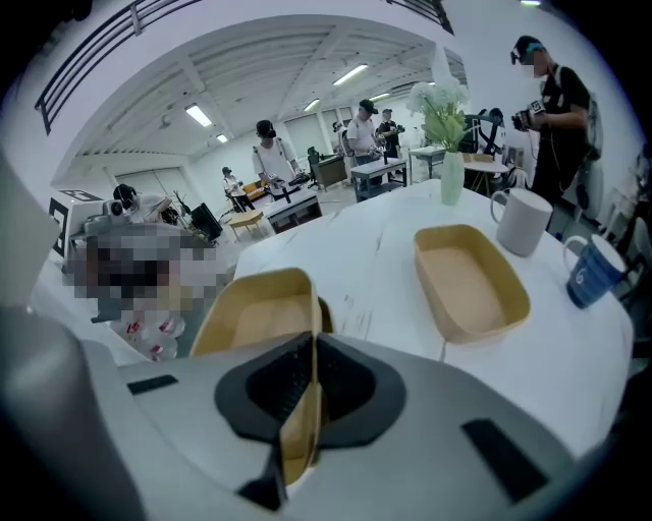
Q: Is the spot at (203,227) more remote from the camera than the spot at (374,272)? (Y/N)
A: Y.
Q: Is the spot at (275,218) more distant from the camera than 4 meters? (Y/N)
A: N.
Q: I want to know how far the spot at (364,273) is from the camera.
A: About 0.24 meters.
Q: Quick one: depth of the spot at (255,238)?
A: About 2.93 meters.
